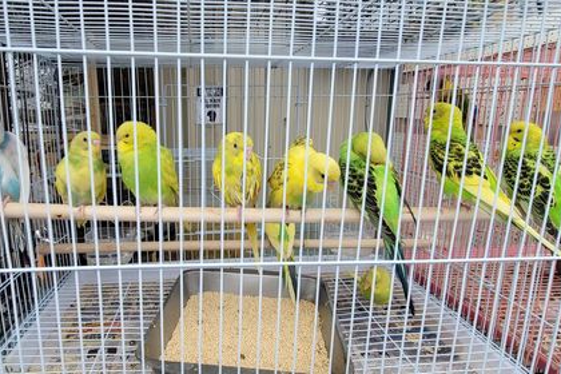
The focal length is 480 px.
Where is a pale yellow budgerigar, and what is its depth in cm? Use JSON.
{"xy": [239, 178], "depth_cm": 44.2}
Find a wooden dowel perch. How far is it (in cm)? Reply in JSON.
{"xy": [191, 213], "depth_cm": 36.6}
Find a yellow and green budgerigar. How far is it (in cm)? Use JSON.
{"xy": [544, 190], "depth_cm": 38.6}
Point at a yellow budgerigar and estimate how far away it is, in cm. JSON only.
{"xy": [470, 170], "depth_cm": 39.4}
